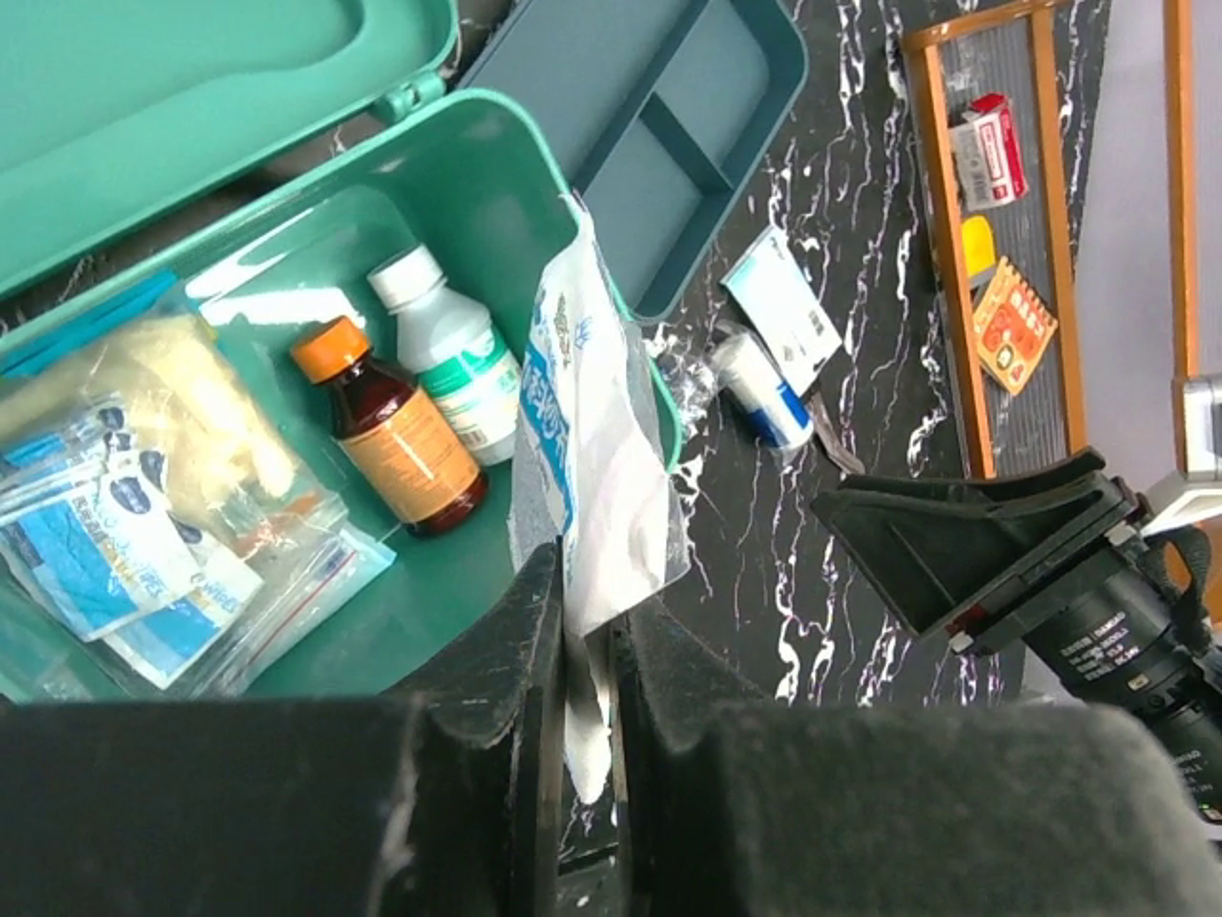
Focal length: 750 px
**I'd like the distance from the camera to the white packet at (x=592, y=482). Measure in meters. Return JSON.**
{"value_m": 0.116}

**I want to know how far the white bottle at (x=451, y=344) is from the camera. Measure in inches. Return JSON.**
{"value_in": 12.6}

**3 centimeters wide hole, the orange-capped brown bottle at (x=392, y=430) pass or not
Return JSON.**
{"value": false}

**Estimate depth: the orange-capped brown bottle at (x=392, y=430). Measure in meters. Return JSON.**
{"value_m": 0.310}

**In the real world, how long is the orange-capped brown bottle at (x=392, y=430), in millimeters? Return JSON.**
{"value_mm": 100}

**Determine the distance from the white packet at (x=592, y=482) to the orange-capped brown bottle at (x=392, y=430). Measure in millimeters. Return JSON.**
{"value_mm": 212}

